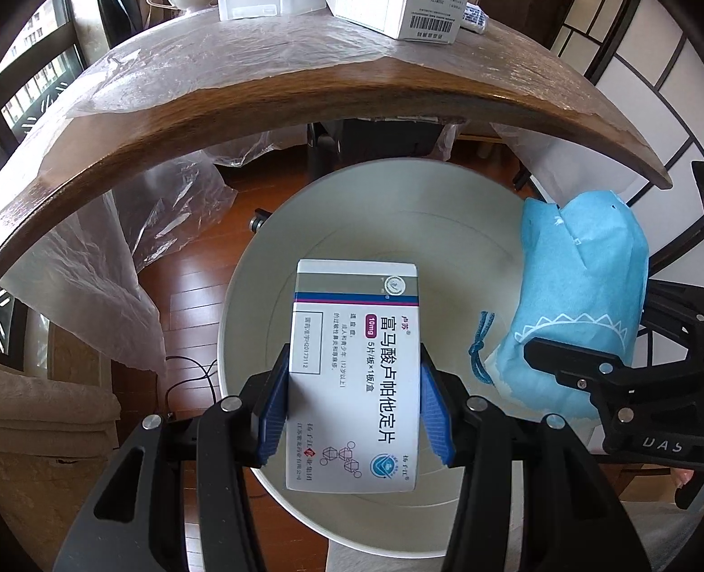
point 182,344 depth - 0.804 metres
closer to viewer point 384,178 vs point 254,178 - point 384,178
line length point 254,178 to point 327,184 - 1.072 metres
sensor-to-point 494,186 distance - 0.189 metres
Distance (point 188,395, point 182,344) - 0.175 metres
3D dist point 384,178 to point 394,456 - 0.174 metres
